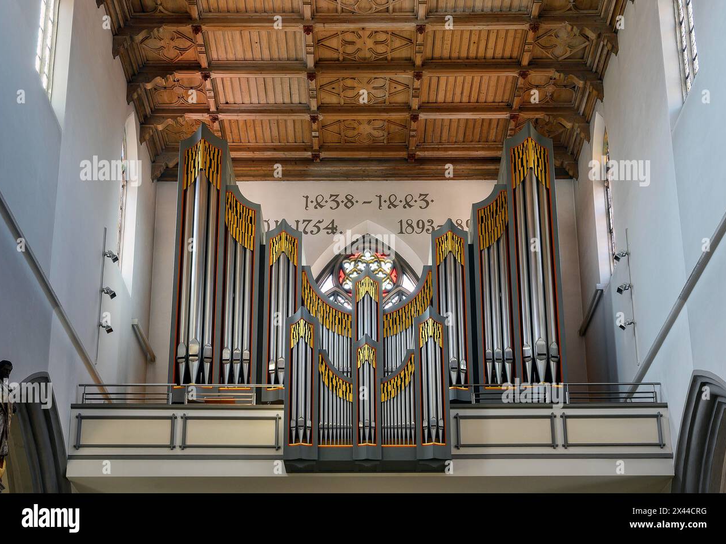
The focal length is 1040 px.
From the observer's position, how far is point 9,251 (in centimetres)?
1039

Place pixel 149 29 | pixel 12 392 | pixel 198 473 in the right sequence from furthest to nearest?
pixel 149 29, pixel 198 473, pixel 12 392

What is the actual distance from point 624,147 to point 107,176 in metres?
7.34

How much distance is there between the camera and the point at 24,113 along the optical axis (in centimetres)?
1117

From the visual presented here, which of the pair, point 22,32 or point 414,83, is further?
point 414,83

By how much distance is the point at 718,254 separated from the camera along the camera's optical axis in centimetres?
1050

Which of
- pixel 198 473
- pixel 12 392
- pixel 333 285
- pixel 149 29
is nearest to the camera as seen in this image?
pixel 12 392

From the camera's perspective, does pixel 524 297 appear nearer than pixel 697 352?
No

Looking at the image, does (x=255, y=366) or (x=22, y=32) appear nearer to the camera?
(x=22, y=32)

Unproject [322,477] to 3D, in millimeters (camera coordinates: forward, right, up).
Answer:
(12282, -475, -2427)

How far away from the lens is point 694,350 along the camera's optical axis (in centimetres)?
1136

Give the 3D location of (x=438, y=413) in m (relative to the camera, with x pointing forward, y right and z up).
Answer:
(12.16, 0.88, -1.65)

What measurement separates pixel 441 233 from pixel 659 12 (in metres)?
4.22

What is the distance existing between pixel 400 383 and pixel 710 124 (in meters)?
4.54

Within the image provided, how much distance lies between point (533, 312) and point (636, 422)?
2.04 metres

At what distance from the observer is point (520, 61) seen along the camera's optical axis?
16388 millimetres

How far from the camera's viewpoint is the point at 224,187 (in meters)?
15.0

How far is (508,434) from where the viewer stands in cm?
1259

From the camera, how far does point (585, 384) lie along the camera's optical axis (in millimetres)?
12263

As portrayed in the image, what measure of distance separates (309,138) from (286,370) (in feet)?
22.9

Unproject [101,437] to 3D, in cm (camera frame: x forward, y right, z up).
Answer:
(1258, -316, -200)

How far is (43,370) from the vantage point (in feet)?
37.7

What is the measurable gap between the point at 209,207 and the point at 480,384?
457 centimetres
